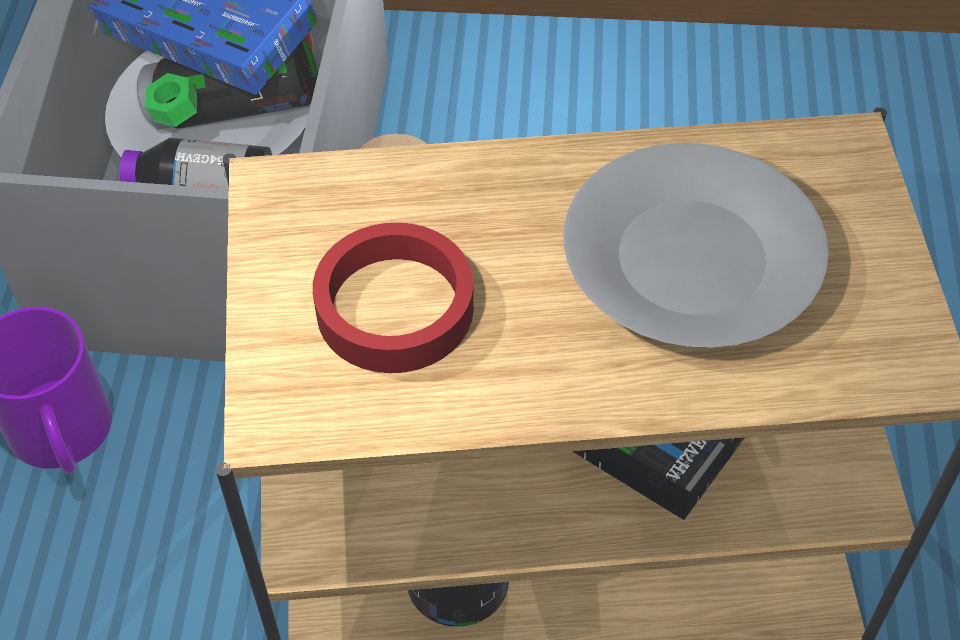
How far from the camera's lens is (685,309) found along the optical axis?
2.872 ft

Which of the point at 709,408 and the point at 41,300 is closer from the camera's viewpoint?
the point at 709,408

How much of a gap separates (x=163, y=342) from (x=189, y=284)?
0.310 feet

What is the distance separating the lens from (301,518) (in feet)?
3.217

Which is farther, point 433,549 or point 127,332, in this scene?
point 127,332

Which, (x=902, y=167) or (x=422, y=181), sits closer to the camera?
(x=422, y=181)

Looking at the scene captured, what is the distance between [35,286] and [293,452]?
0.476m

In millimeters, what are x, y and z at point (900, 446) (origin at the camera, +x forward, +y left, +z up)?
(1211, -351, -106)

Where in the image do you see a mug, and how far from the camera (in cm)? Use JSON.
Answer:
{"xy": [59, 408], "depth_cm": 114.7}

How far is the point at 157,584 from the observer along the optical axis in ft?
3.748

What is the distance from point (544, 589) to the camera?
1.125 m

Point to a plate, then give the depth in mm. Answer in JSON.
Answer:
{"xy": [695, 245], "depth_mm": 905}

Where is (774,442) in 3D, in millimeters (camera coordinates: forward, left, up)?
(1013, -206, -86)

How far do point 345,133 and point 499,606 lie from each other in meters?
0.429

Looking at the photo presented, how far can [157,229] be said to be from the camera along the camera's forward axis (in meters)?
1.127

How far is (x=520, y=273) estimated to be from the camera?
0.898 m

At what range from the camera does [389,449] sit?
0.824 metres

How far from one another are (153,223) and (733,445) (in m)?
0.473

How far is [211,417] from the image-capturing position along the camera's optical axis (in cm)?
123.4
